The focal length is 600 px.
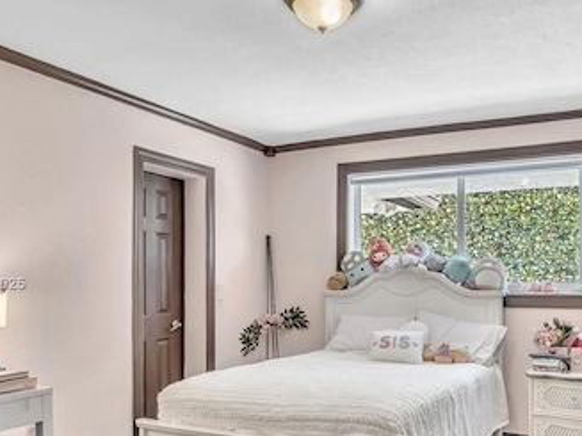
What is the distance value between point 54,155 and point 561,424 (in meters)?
3.59

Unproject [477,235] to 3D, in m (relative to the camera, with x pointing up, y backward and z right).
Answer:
(-0.15, -4.74, 1.52)

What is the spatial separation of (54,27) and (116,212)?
4.25 feet

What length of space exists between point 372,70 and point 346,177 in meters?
1.74

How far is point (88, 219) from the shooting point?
3.98 m

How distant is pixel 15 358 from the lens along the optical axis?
11.4ft

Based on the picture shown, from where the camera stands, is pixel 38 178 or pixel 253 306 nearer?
pixel 38 178

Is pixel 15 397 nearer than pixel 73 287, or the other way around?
pixel 15 397

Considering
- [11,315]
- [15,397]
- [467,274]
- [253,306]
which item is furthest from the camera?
[253,306]

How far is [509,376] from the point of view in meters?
4.32

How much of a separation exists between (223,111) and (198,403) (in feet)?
7.66

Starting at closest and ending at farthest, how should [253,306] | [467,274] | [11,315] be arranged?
[11,315], [467,274], [253,306]

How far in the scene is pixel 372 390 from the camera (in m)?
2.91

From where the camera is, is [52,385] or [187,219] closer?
[52,385]

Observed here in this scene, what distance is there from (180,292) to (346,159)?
5.92ft

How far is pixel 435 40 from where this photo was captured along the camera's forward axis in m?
3.18

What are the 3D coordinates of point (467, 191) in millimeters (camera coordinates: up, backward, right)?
(213, -4820, 1443)

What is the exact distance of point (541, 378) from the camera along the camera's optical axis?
3.78 meters

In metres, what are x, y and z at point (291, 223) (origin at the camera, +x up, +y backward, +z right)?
(-0.06, -5.57, 0.02)

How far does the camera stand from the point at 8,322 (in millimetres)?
3446

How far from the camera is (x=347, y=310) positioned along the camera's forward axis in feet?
16.3

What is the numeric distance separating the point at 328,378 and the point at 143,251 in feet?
6.10

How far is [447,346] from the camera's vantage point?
4153mm
